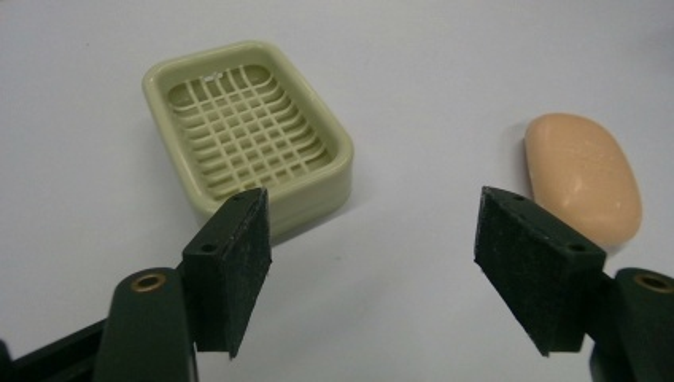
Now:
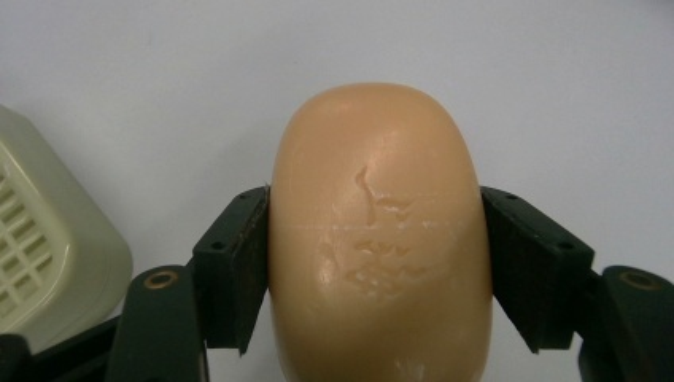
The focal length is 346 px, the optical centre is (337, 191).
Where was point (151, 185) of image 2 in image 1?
[369, 142]
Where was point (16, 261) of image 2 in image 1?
[292, 155]
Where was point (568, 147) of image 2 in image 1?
out of view
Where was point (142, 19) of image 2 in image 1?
[364, 50]
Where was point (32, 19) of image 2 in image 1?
[293, 36]
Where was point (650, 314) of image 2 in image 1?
on the gripper
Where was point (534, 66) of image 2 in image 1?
[646, 136]
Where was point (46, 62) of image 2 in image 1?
[300, 59]
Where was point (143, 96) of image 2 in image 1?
[364, 91]
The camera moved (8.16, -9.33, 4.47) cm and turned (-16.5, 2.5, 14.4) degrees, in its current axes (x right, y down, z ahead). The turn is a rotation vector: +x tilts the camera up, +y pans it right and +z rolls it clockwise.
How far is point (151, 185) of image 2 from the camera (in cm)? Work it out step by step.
Match in image 1: (369, 142)
Lens distortion: small
With the camera's turn undone = (369, 142) rotated by (16.5, -2.5, -14.4) degrees = (328, 29)
Parallax in x = 328 − 151 = 177 px
Pixels from centre = 328 − 337 = -9 px
Depth = (focal length × move right − pixels from centre × move ahead) / parallax = (346 × 8.16 − (-9) × 4.47) / 177 = (2823.36 − (-40.23)) / 177 = 2863.59 / 177 = 16.2 cm
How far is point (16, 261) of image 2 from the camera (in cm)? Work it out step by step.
Match in image 1: (292, 155)
Lens distortion: small
With the camera's turn undone = (292, 155) rotated by (16.5, -2.5, -14.4) degrees = (252, 64)
Parallax in x = 252 − 16 = 236 px
Pixels from centre = 252 − 337 = -85 px
Depth = (focal length × move right − pixels from centre × move ahead) / parallax = (346 × 8.16 − (-85) × 4.47) / 236 = (2823.36 − (-379.95)) / 236 = 3203.31 / 236 = 13.6 cm
